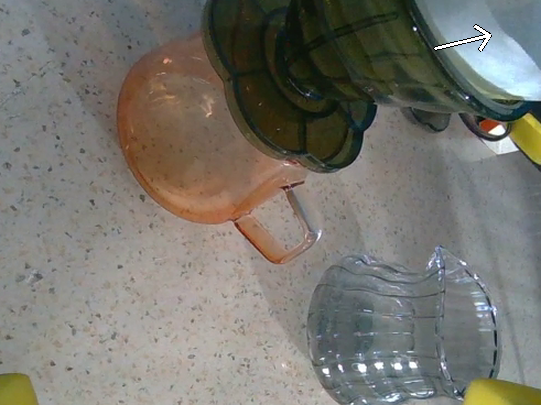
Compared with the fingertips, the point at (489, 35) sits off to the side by 5.6 centimeters right.
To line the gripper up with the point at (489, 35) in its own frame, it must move 7.1 centimeters up.
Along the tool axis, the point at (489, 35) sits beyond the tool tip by 4.4 centimeters.
